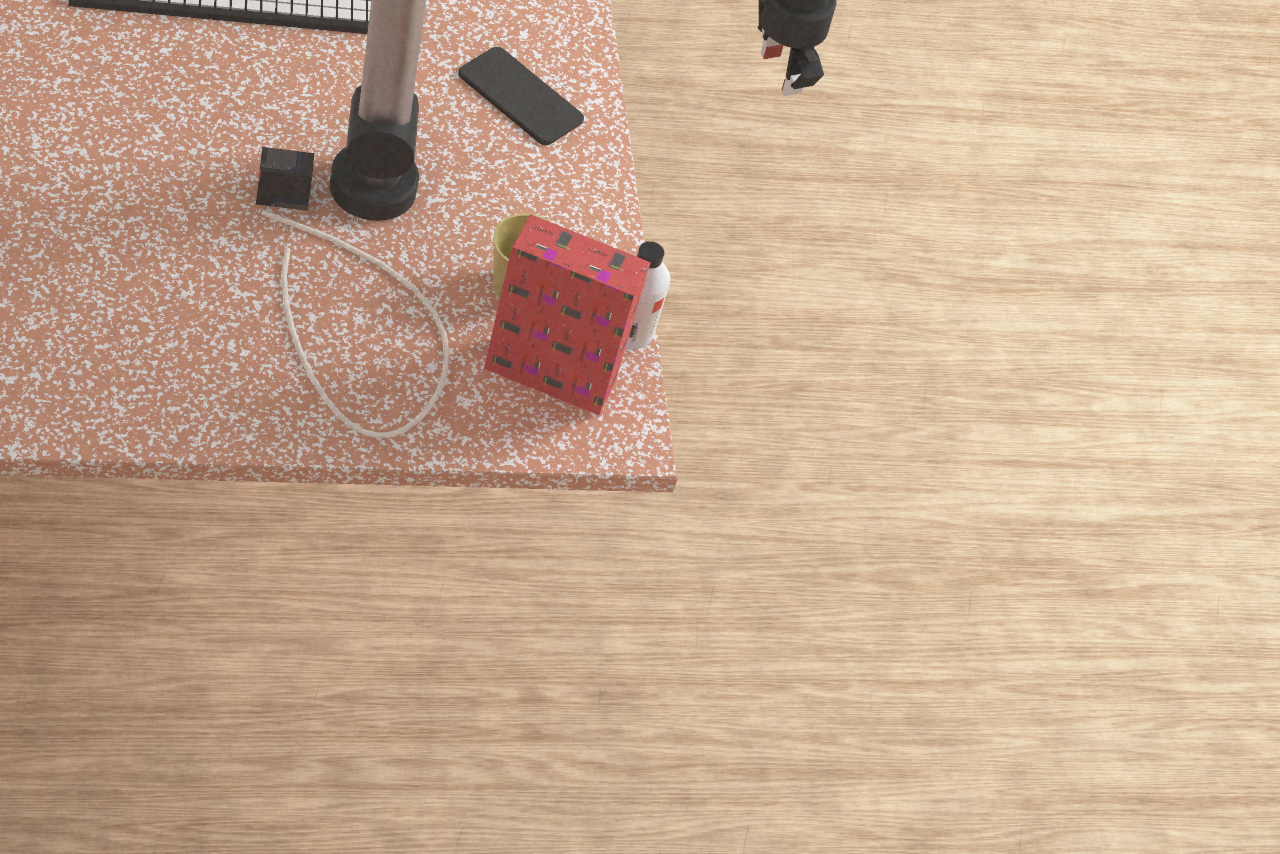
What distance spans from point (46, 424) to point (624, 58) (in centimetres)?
163.3

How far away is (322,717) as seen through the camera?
3489mm

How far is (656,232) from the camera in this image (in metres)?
4.117

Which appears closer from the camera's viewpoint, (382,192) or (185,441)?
(185,441)

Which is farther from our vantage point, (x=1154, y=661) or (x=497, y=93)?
(x=1154, y=661)

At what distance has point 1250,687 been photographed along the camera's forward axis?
380.3cm

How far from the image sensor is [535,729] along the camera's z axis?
3538 millimetres

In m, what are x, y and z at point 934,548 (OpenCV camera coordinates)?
(0.422, 0.174, 3.847)

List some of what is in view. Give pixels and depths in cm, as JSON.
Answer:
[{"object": "box", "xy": [285, 178], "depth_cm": 316.0}]

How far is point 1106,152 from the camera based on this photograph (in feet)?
14.482

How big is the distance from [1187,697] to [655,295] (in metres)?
1.141

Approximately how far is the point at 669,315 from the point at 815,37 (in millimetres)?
1073

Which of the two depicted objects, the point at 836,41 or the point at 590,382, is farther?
the point at 836,41

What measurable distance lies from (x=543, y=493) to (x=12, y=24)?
0.988 m

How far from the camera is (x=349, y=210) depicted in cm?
320.7

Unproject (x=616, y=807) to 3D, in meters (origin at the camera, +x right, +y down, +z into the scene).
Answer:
(-0.031, 0.494, 3.490)

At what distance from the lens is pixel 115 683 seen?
346.1cm

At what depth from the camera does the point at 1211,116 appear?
14.815 feet
